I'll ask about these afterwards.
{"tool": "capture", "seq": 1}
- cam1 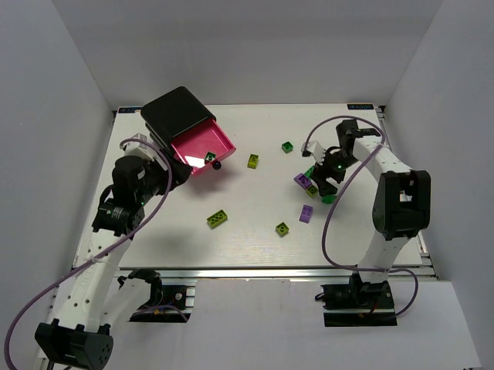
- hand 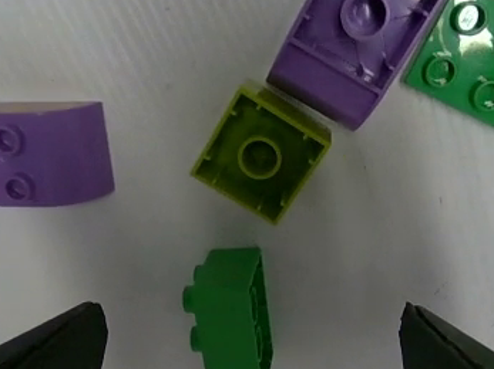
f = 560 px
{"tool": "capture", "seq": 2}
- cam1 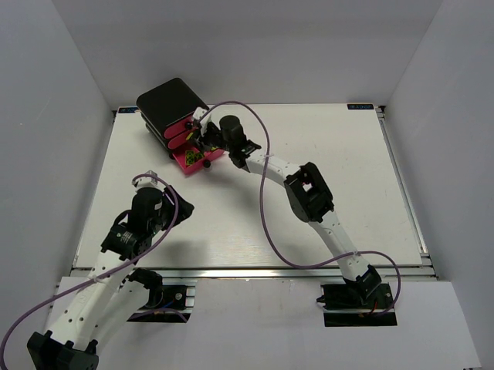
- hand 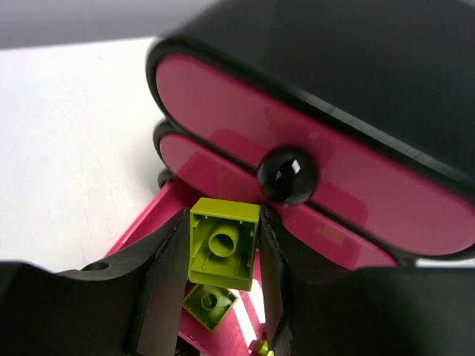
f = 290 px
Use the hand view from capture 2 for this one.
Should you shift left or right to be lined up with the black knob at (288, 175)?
right
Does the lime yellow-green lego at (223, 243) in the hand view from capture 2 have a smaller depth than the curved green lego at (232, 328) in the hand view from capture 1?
yes
